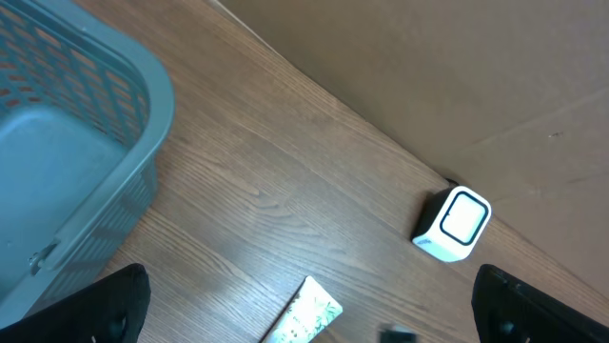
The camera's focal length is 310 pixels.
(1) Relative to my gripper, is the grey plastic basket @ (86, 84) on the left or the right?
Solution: left
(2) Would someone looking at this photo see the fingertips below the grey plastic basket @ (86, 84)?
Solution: yes
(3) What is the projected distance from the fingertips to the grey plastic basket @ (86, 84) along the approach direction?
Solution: approx. 270 mm
